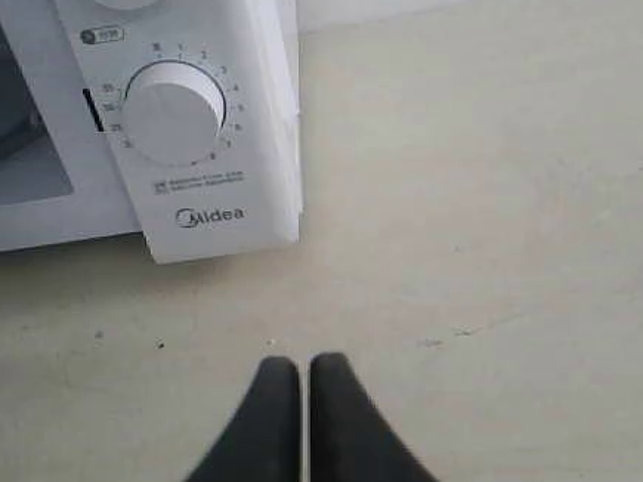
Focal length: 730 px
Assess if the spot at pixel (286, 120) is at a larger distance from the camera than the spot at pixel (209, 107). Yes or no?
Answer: Yes.
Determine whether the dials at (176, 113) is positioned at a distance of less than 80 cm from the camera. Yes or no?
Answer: Yes.
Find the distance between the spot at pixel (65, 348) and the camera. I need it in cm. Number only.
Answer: 38.1
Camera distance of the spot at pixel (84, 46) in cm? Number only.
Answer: 30.7
